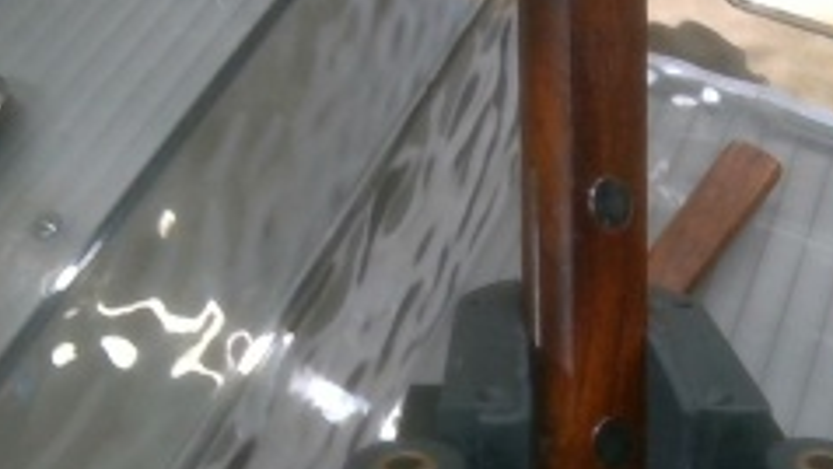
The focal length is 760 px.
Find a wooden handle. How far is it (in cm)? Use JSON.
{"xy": [740, 180], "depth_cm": 19.5}
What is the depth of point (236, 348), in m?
0.172
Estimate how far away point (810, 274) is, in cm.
20.3
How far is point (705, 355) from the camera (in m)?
0.084
